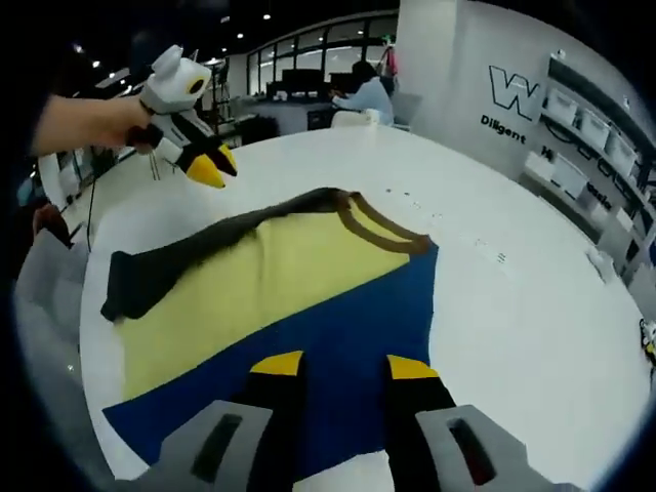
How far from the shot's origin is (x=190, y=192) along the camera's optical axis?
35.8 cm

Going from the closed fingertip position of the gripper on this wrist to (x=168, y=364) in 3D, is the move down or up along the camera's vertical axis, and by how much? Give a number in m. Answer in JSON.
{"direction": "down", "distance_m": 0.045}

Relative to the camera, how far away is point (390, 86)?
1.77 meters

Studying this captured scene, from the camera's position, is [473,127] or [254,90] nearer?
[473,127]

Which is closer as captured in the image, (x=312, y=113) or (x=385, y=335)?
(x=385, y=335)

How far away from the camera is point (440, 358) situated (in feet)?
0.55

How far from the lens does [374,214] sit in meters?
0.30

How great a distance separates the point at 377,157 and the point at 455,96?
7.088 ft

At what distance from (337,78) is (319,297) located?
12.728 feet

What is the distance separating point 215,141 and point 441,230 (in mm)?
341

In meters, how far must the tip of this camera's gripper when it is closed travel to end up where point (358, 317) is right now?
0.05

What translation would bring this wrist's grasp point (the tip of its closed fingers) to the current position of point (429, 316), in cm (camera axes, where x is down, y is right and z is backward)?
(0.1, 7.4, -6.2)

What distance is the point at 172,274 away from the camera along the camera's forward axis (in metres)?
0.20

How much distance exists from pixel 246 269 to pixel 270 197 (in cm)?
16.2

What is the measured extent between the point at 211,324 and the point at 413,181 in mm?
433

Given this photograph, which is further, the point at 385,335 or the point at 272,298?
the point at 272,298

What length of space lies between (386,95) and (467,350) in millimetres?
2174

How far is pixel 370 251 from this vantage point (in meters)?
0.25

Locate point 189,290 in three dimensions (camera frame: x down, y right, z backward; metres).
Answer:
(0.037, -0.166, -0.195)

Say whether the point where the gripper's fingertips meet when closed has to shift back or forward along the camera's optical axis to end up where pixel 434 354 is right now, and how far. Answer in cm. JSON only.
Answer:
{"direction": "forward", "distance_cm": 4.4}

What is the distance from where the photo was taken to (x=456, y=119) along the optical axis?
1769 millimetres

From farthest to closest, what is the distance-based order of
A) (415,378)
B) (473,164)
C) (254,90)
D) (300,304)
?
(254,90) → (473,164) → (300,304) → (415,378)

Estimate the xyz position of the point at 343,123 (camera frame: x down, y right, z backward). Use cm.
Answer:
(-121.2, 3.5, -170.7)

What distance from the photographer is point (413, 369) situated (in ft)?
0.29

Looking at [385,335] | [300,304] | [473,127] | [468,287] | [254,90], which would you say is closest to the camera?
[385,335]

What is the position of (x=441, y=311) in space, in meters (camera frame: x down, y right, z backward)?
(0.057, 0.106, -0.206)

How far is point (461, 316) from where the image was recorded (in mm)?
201
